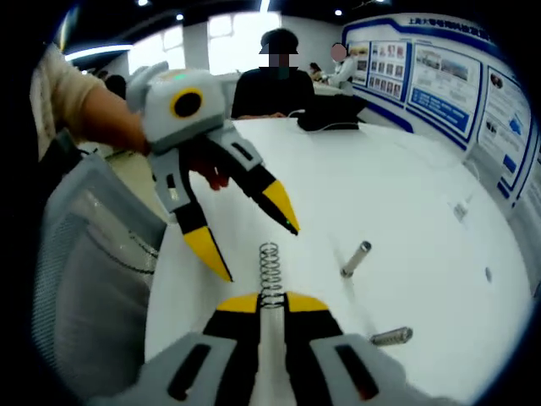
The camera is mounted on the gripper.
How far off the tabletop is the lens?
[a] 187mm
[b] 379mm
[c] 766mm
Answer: [a]
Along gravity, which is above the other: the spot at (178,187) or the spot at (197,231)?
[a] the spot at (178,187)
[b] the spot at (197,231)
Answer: [a]
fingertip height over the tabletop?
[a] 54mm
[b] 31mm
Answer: [a]
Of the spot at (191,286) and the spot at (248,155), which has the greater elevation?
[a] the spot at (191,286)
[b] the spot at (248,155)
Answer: [b]
